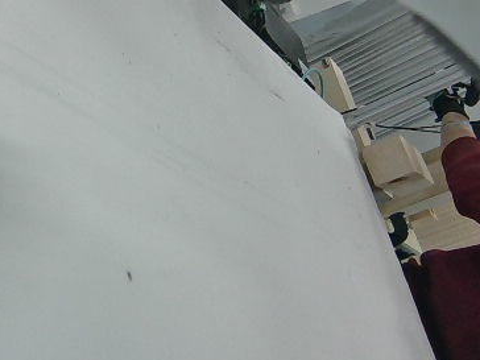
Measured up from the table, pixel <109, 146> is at 0 mm.
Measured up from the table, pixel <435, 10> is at 282 mm.
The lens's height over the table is 281 mm.
